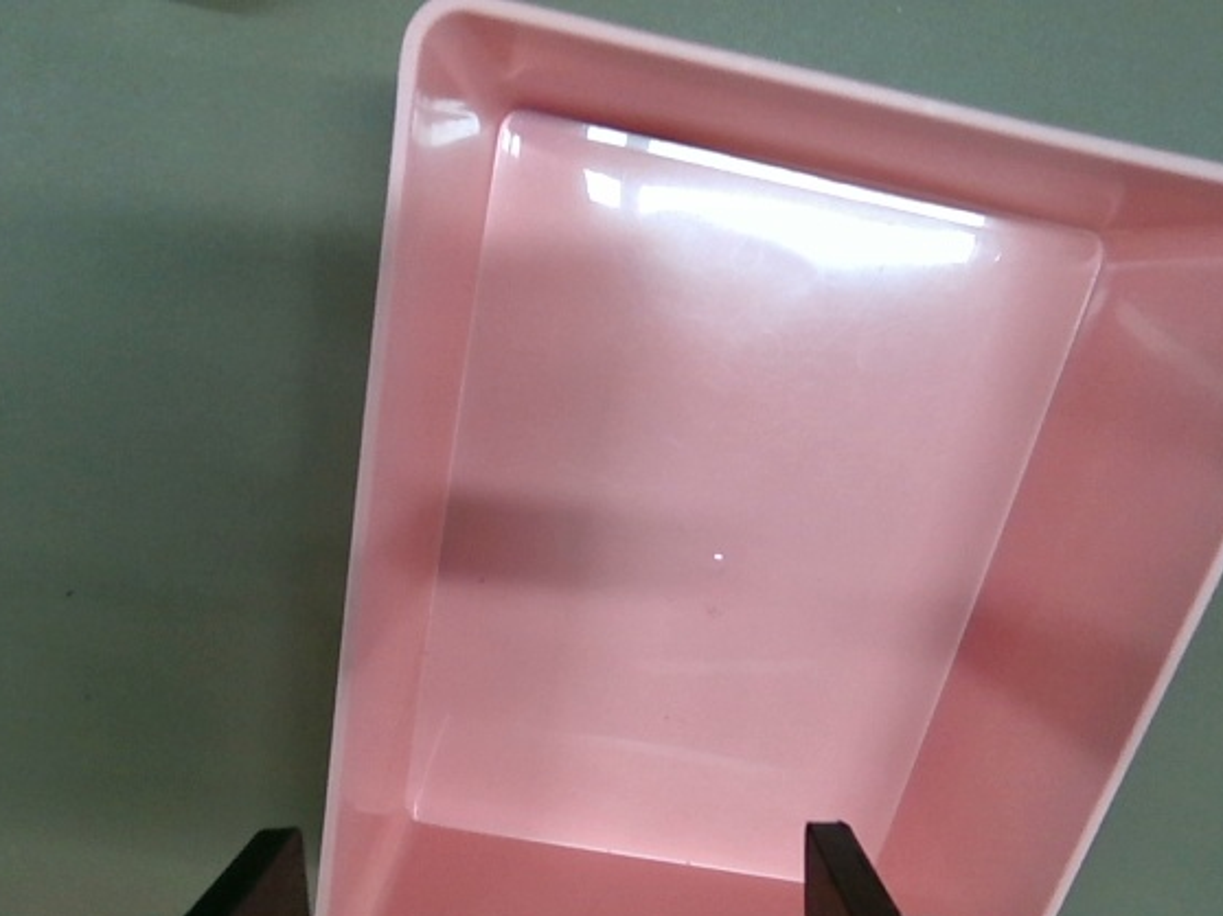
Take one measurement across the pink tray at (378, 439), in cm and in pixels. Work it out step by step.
Physical span: about 24.1 cm
Opposite edges: (355, 511), (1207, 597)
Span in pixels = sqrt((1207 - 355)^2 + (597 - 511)^2) = 856 px
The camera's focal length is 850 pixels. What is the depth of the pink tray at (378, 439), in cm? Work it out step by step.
Depth = focal length * physical span / span in pixels = 850 * 24.1 / 856 = 23.9 cm
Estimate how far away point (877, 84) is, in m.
0.28
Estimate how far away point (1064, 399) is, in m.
0.31
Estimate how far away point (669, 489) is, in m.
0.33
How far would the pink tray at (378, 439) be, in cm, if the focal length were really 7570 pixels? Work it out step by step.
Depth = focal length * physical span / span in pixels = 7570 * 24.1 / 856 = 213.1 cm
